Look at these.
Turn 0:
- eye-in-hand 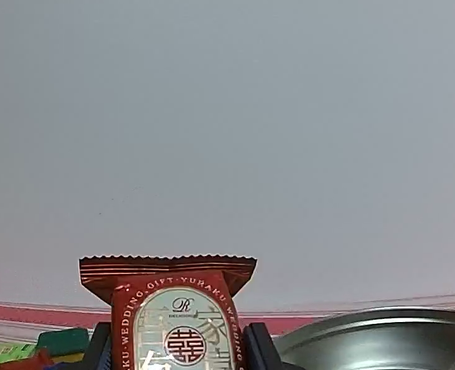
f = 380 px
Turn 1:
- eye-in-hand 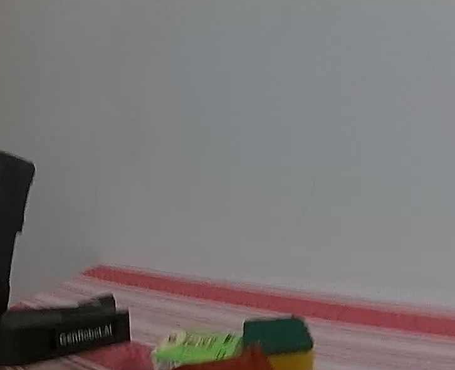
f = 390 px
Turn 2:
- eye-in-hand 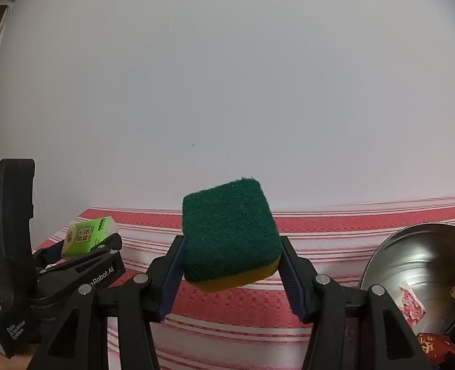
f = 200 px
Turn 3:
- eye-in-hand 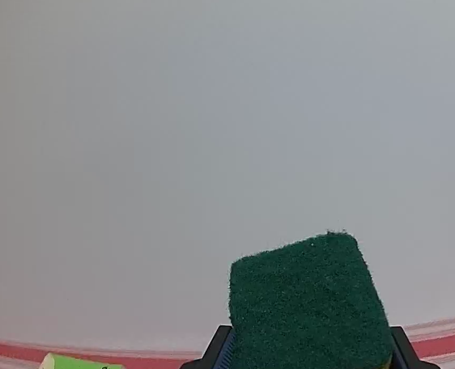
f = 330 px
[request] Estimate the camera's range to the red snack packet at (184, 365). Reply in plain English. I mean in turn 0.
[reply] It's about 9.7 centimetres away.
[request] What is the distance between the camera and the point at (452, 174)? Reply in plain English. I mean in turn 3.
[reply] The camera is 38.6 centimetres from the point at (452, 174).
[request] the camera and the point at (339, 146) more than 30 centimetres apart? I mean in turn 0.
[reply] Yes
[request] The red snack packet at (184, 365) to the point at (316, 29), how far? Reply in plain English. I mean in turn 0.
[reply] It comes to 44.9 centimetres.
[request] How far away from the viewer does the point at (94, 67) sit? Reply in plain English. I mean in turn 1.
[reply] I'd estimate 67.5 centimetres.
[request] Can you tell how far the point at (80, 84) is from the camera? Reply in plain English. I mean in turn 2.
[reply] The camera is 35.4 centimetres from the point at (80, 84).
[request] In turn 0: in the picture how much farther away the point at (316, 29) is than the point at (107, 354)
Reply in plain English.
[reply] It's 35.4 centimetres farther away.
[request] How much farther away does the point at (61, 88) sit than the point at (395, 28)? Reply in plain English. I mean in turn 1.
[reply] Looks like 29.7 centimetres.
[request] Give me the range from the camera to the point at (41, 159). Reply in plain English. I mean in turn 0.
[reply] I'd estimate 48.0 centimetres.
